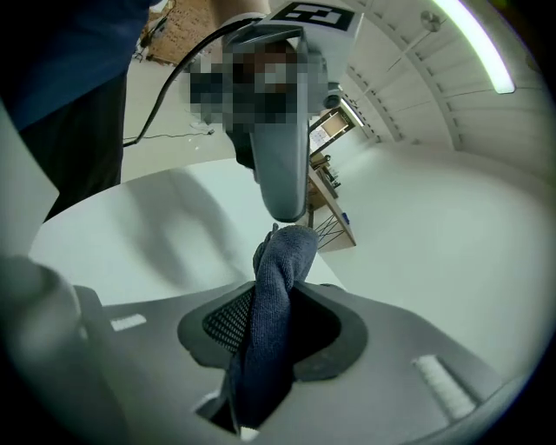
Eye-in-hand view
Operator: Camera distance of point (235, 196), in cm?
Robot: 23.8
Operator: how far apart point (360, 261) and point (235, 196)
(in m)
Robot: 1.289
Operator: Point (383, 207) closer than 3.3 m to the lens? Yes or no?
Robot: yes
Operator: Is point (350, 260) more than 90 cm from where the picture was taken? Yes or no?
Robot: yes
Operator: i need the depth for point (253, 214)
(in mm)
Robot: 253
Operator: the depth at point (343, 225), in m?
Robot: 1.272
